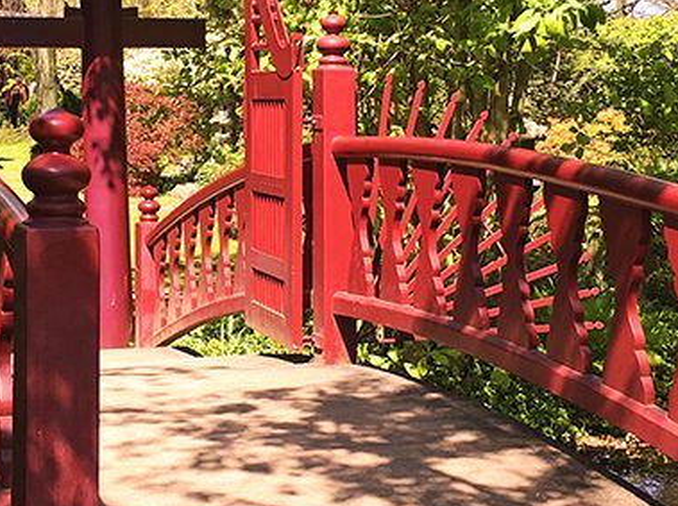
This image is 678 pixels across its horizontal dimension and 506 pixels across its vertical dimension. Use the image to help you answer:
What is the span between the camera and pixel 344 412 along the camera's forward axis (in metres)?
6.22

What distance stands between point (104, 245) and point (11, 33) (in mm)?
1674

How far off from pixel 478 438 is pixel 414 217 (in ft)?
13.9

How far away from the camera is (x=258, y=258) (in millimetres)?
8226

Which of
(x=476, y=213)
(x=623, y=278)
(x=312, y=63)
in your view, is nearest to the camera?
(x=623, y=278)

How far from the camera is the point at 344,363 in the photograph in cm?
737

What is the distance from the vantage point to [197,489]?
5.09 meters

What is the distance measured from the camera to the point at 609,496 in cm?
507

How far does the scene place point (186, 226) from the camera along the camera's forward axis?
10087 mm

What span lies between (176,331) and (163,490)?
16.7 feet

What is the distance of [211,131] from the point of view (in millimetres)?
17417

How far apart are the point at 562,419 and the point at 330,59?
4.98m

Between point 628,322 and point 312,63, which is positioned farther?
point 312,63

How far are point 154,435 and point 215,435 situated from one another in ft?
0.75

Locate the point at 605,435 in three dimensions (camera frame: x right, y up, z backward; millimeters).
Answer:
(2018, -1382, -11819)

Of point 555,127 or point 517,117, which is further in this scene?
point 555,127

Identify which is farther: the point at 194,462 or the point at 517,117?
the point at 517,117

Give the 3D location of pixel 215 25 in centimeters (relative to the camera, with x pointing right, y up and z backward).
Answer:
(-128, 235, -1599)

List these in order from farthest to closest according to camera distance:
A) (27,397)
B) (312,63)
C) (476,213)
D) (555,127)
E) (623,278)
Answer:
(555,127) > (312,63) > (476,213) > (623,278) > (27,397)

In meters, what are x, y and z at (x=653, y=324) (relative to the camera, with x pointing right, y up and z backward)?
(2.42, -0.55, -12.01)

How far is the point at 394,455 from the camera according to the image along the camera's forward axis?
5.56 meters

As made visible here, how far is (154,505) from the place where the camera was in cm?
488

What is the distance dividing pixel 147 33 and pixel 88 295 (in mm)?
8545
